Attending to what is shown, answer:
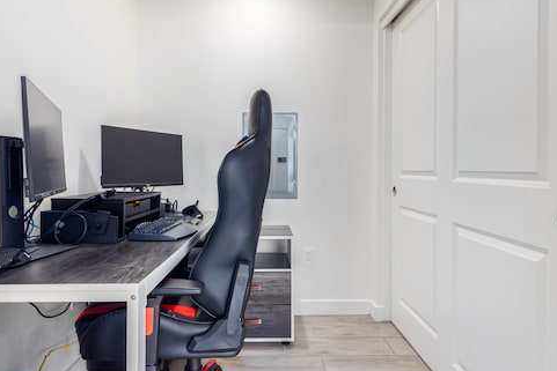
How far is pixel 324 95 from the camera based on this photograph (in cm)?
244

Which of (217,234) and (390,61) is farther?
(390,61)

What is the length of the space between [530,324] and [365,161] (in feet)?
4.99

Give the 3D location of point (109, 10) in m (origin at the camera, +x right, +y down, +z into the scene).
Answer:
(-1.05, -1.08, 1.94)

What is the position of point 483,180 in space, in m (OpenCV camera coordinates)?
(0.80, -0.02, 1.30)

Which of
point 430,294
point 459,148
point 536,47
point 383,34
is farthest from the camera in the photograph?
point 383,34

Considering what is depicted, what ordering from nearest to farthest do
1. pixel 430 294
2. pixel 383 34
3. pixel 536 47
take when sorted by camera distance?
pixel 536 47 < pixel 430 294 < pixel 383 34

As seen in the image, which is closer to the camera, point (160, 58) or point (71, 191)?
point (71, 191)

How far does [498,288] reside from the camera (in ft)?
4.09

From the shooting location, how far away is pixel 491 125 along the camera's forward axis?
1251 mm

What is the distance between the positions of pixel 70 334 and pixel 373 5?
2843 millimetres

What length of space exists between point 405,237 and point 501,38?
1294 millimetres

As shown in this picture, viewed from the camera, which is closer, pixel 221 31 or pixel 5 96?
pixel 5 96

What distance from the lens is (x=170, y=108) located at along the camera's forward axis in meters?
2.41

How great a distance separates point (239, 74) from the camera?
2.40 m

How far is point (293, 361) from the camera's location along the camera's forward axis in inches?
75.4

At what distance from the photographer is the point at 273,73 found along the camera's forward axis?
2.41 meters

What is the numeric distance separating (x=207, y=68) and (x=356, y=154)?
1.29 meters

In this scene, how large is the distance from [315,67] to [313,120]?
1.31ft

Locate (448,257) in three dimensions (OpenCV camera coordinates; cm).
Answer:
(80, 33, 157)

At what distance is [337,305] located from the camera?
2.51 meters

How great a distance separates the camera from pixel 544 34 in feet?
3.32

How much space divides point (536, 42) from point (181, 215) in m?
1.86
